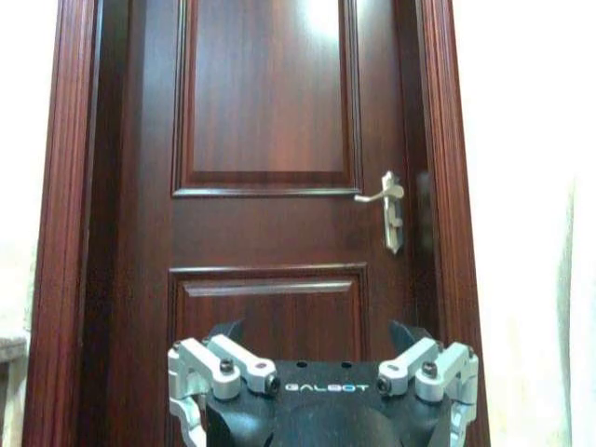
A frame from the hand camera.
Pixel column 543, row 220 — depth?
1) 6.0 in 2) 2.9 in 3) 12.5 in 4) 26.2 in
4) 26.2 in
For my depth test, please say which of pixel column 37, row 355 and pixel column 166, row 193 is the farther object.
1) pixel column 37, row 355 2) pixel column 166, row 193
2) pixel column 166, row 193
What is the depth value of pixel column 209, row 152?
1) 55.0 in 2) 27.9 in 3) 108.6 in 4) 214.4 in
2) 27.9 in
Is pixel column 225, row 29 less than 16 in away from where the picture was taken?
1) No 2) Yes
1) No
